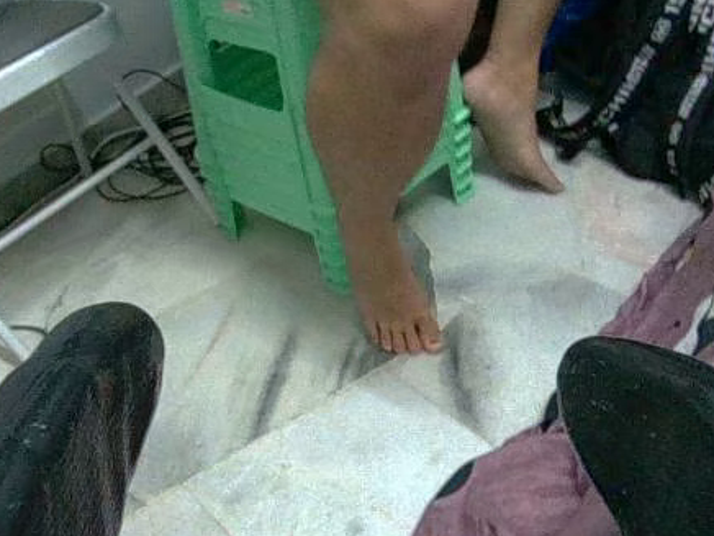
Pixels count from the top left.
Looking at this photo, is point (300, 477) farther from the camera than point (613, 102)? Reply YES or NO.
NO

What distance is there between the green stool at (248, 79) and point (331, 187)? Give it in centimetres.
Approximately 29.8 cm.

Distance from camera to the green stool at (248, 79): does it exceed 200 cm? Reply YES or NO.
NO

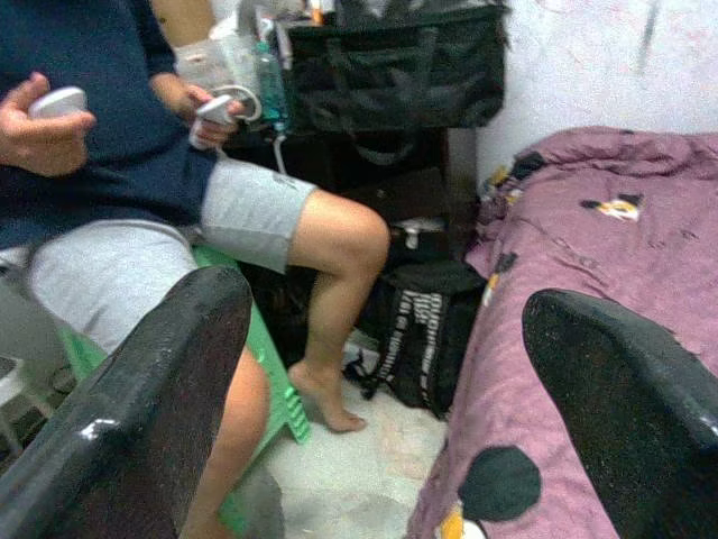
Looking at this photo, is point (319, 83) farther from the camera than the seated person at (168, 213)? Reply YES or NO.
YES

What distance is there between the seated person at (168, 213) and point (666, 85)? Give it in centimetres.
Approximately 113.8 cm.

Distance from camera to point (175, 335): does it exceed 4 cm? Reply YES or NO.
YES

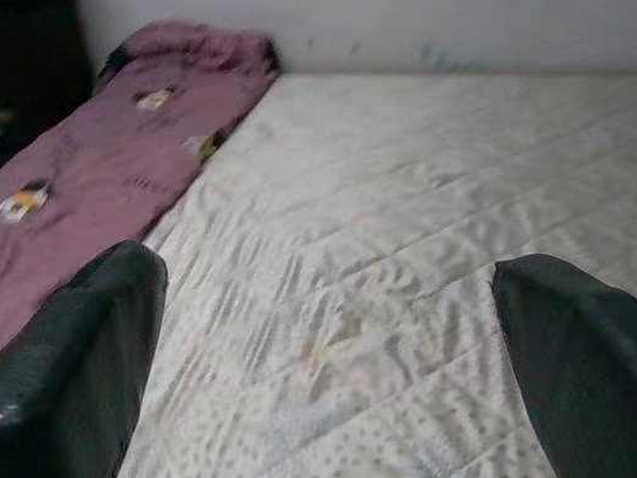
Looking at this photo, is the bare mattress at (429, 266) farther from the camera than the mauve blanket at (84, 192)? Reply YES or NO.
NO

What distance is there between the bare mattress at (429, 266) and the mauve blanket at (84, 192)? Give it in centimetres.
Approximately 59.6 cm.

Distance from camera to point (277, 255): does it exceed 110 cm? Reply YES or NO.
NO

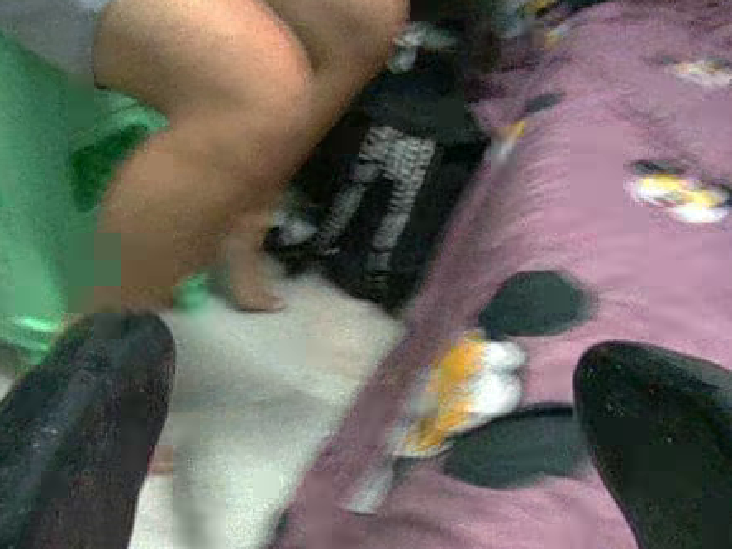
Looking at this photo, is point (658, 121) farther from the camera than point (608, 247)? Reply YES or NO.
YES

What distance is there between point (314, 379) and point (665, 174)? Give it in centimetres.
Approximately 53.8 cm.

Distance from camera to point (724, 285): does it exceed 30 cm? Reply YES or NO.
YES

